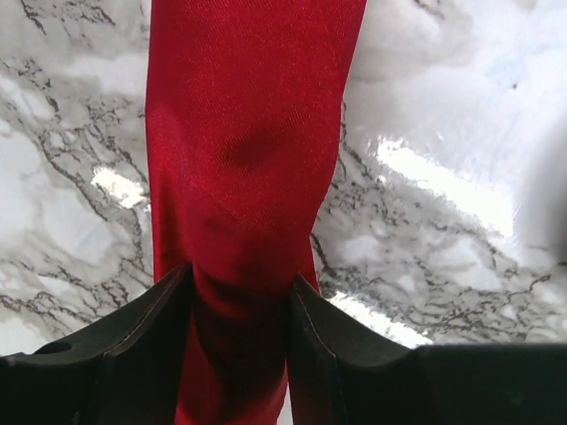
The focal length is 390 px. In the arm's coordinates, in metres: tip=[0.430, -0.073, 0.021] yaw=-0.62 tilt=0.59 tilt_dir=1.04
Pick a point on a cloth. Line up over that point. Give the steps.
Cloth: pixel (250, 58)
Spot straight below the gripper: (235, 276)
Error right in the picture ~ 0.007 m
Error up in the picture ~ 0.074 m
Picture right, in the arm's axes = (cos(yaw), sin(yaw)) = (cos(-0.62), sin(-0.62)) = (0.814, -0.581)
Picture up, in the arm's axes = (-sin(yaw), cos(yaw)) = (0.581, 0.814)
Move = error right * picture right + error up * picture up = 0.007 * (0.814, -0.581) + 0.074 * (0.581, 0.814) = (0.049, 0.056) m
Target = tip + move = (0.430, -0.073) + (0.049, 0.056) = (0.479, -0.017) m
Length of the move = sqrt(0.049**2 + 0.056**2) = 0.074 m
Lined up before moving (within 0.02 m)? 0.074 >= 0.02, so no
